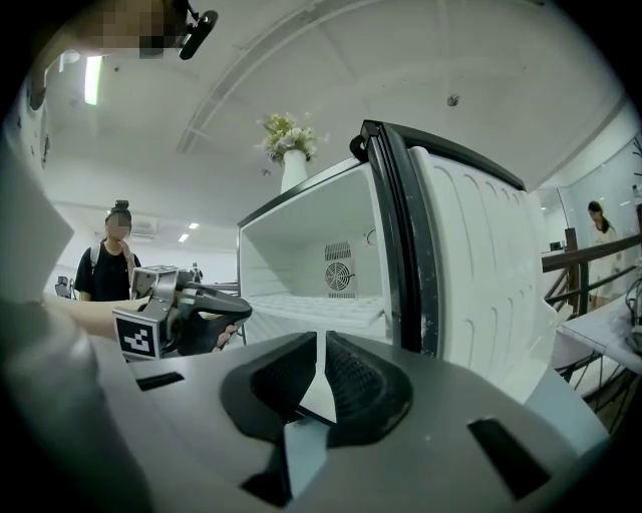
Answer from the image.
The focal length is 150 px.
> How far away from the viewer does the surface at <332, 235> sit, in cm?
Looks like 43.6 centimeters.
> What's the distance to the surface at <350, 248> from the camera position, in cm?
Close to 40.5 centimeters.
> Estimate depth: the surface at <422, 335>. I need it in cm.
I'd estimate 10.1 centimeters.
